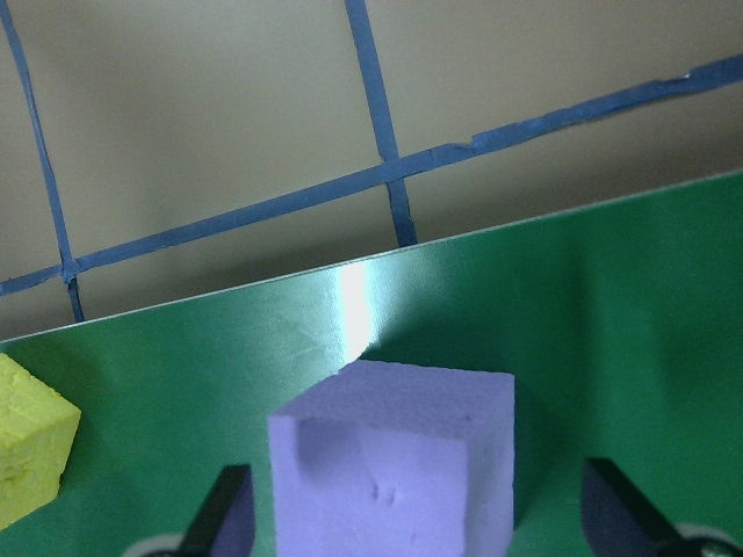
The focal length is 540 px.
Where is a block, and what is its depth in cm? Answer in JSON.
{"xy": [392, 453], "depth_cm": 14.4}
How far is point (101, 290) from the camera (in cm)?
35.4
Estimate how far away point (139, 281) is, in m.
0.339
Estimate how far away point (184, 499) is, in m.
0.246
